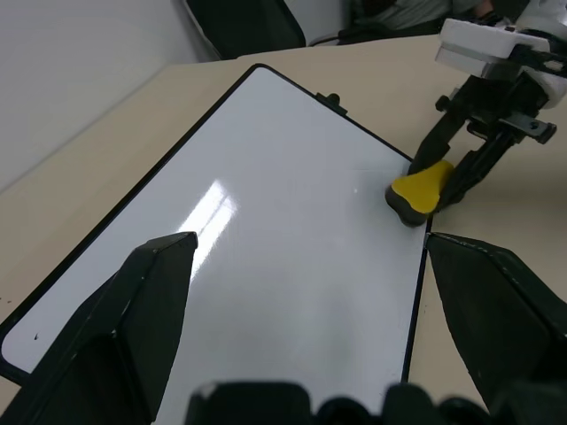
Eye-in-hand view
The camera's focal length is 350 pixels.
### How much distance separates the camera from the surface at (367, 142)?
~11.7 in.

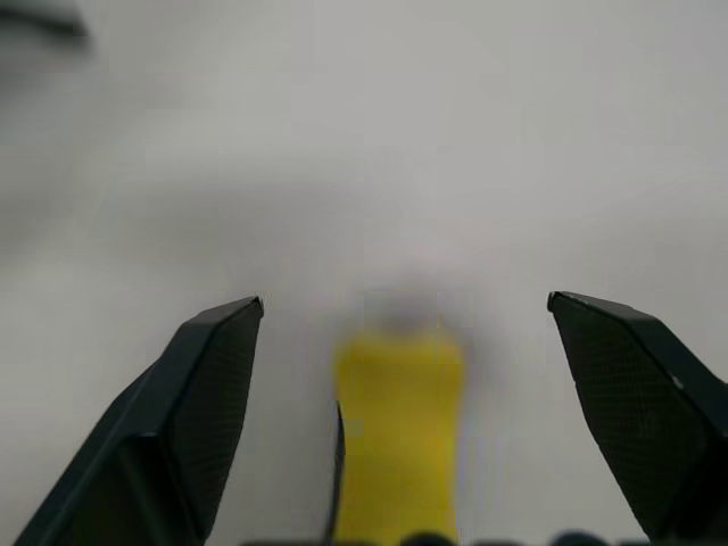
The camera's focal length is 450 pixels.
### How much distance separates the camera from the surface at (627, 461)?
~2.9 in.

